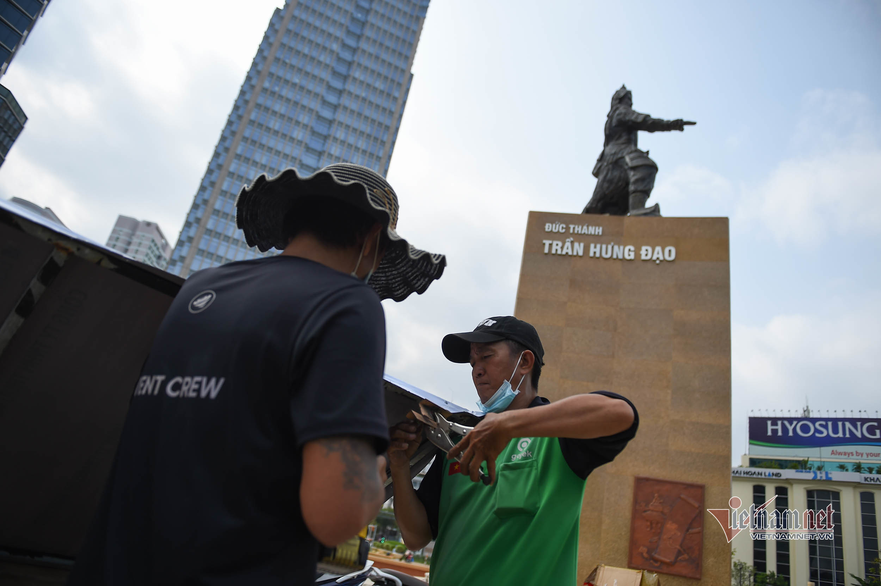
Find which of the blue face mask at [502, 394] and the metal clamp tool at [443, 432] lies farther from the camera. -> the blue face mask
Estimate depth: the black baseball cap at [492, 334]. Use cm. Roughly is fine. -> approx. 162 cm
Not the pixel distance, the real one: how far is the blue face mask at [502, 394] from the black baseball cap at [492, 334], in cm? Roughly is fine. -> approx. 16 cm
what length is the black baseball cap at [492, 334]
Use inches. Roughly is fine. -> approx. 10 in
